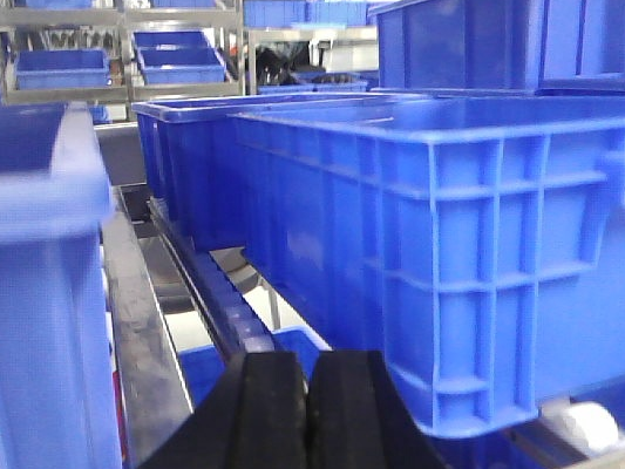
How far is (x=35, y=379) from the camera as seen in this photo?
0.19 m

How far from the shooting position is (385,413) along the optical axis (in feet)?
0.30

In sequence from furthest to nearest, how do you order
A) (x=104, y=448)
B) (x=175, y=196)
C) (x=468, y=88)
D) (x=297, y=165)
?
(x=468, y=88) → (x=175, y=196) → (x=297, y=165) → (x=104, y=448)

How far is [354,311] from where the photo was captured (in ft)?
1.21

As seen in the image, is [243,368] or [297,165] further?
[297,165]

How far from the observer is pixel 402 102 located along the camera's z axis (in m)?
0.71

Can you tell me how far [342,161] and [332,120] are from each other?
35.8 centimetres

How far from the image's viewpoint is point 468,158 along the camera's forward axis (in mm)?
268

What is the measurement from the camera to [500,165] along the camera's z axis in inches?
10.56

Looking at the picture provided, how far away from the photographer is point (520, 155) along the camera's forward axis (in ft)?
0.91

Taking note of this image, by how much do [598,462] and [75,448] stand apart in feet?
0.70

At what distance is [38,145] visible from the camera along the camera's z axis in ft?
1.88

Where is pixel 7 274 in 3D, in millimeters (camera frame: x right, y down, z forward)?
(-93, 12, 175)

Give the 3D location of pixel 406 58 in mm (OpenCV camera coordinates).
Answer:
(182, -345, 1128)

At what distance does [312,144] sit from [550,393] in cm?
20.9

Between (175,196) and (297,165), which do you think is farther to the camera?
(175,196)

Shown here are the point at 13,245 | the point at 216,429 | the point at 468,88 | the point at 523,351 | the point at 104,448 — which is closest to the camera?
the point at 216,429

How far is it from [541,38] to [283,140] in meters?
0.57

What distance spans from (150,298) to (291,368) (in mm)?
372

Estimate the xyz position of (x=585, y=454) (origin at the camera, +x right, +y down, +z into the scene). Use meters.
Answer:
(0.154, 0.124, 0.335)

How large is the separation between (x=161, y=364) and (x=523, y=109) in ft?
1.60

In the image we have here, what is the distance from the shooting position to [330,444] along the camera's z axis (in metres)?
0.08

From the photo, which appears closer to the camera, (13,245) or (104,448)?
(13,245)
